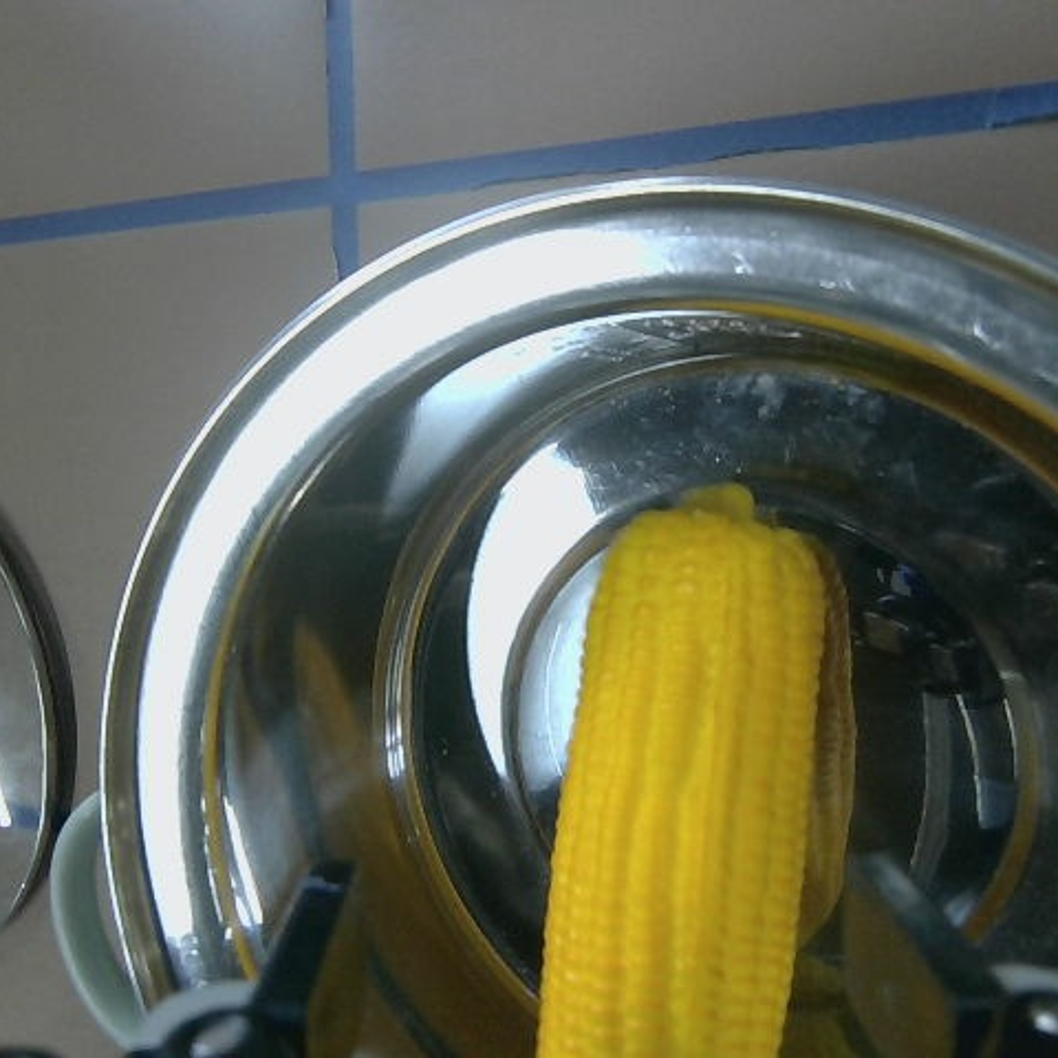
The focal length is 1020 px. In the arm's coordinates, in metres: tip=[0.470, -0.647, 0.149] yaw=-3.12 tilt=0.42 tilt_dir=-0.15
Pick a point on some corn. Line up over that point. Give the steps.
Corn: pixel (704, 825)
Going straight down, the gripper lands at: (656, 842)
Offset right in the picture ≈ 0.008 m
Offset up in the picture ≈ 0.003 m
Picture right, in the arm's axes = (cos(yaw), sin(yaw)) = (cos(-3.12), sin(-3.12)) = (-1.000, -0.022)
Picture up, in the arm's axes = (-sin(yaw), cos(yaw)) = (0.022, -1.000)
Move = offset right · picture right + offset up · picture up = 0.008 · (-1.000, -0.022) + 0.003 · (0.022, -1.000) = (-0.008, -0.003) m
Target = tip + move = (0.470, -0.647) + (-0.008, -0.003) = (0.462, -0.650) m
Distance to move = √((-0.008)² + (-0.003)²) = 0.009 m
Lined up to begin with (within 0.02 m)? 0.009 < 0.02, so yes
